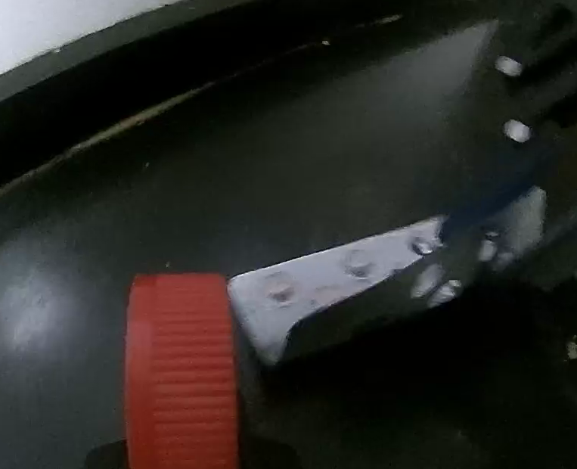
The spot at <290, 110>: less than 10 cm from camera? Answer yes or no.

No

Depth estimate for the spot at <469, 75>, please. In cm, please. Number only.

28.6

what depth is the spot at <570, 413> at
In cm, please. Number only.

15.1

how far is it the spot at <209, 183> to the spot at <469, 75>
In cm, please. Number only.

20.5

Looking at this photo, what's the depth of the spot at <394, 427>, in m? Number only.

0.139

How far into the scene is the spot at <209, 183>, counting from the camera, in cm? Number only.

18.7

